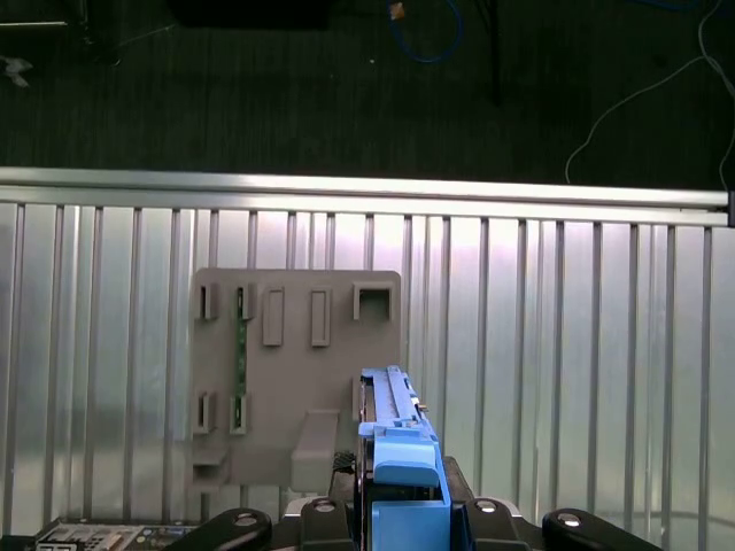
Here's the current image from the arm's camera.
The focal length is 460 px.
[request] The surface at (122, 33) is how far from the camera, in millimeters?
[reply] It's 1289mm away.
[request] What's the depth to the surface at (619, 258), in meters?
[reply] Looks like 0.474m.
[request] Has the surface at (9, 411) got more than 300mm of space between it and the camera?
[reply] yes
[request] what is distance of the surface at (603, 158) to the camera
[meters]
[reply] I'd say 1.306m.
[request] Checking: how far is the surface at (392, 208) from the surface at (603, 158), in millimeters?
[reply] Somewhere around 1101mm.
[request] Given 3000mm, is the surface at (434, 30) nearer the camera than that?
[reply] yes
